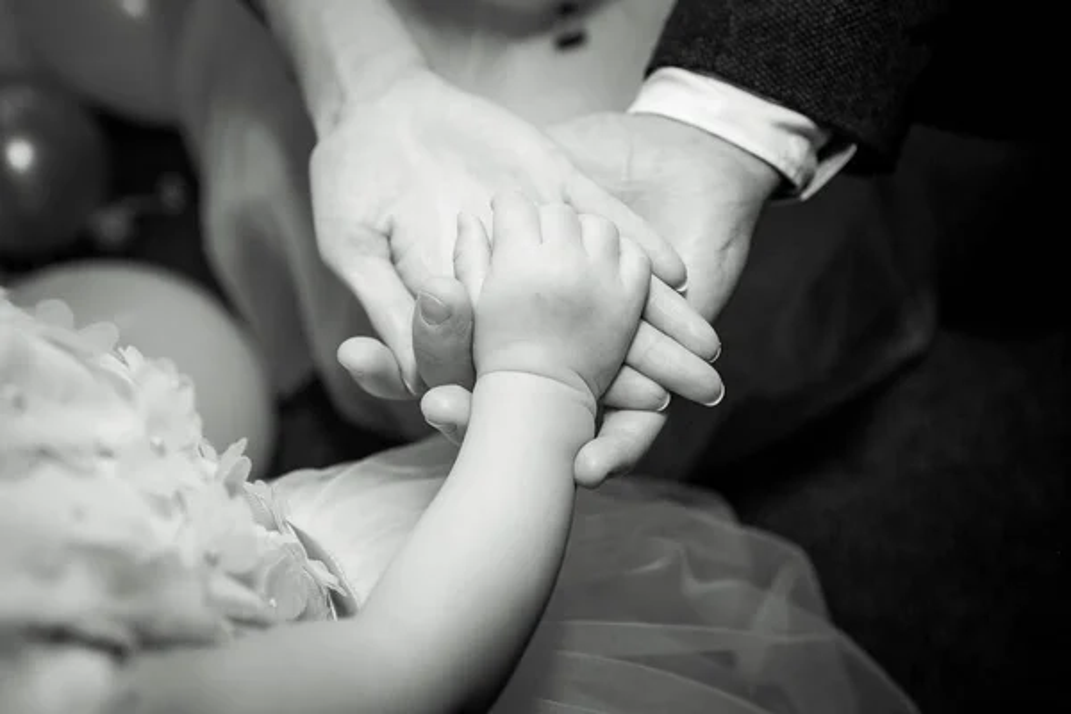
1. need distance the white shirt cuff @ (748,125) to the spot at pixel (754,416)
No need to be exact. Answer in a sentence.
A straight line from the white shirt cuff @ (748,125) to the spot at pixel (754,416) would be 22 centimetres long.
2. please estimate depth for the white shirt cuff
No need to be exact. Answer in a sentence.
Relative to the camera, the white shirt cuff sits at a depth of 60 centimetres.
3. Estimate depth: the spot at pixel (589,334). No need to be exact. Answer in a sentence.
The distance from the camera to the spot at pixel (589,334) comes out to 50 centimetres.
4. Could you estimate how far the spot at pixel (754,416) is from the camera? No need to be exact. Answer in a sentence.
From the viewpoint of this photo, the spot at pixel (754,416) is 78 centimetres away.
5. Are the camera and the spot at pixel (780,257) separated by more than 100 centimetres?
No.
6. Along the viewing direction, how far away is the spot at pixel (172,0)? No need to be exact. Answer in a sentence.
Along the camera's viewing axis, the spot at pixel (172,0) is 78 centimetres out.
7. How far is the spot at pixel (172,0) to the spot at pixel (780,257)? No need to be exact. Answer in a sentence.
The spot at pixel (780,257) lies at a distance from the spot at pixel (172,0) of about 34 centimetres.
